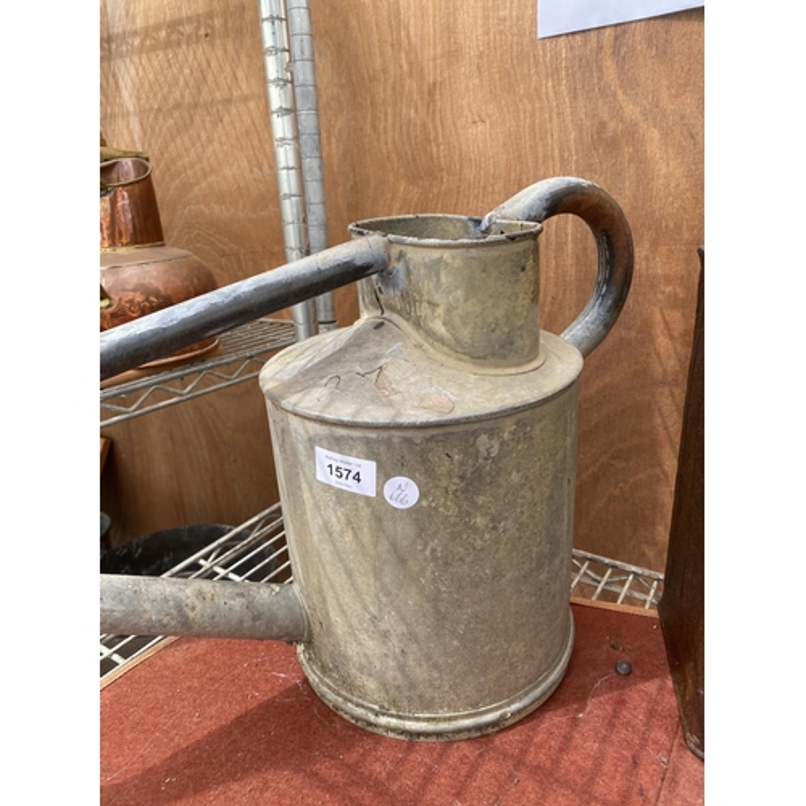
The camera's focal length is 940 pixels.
The galvanised watering can located at 411,468 sits 23.5 inches from the camera.
The spot at 427,76 sits 33.1 inches from the camera.
The copper kettle located at 142,252 sits 32.4 inches from the camera.
The spot at 424,668 sits 26.0 inches from the camera.
The spot at 247,131 sits 38.1 inches from the camera.
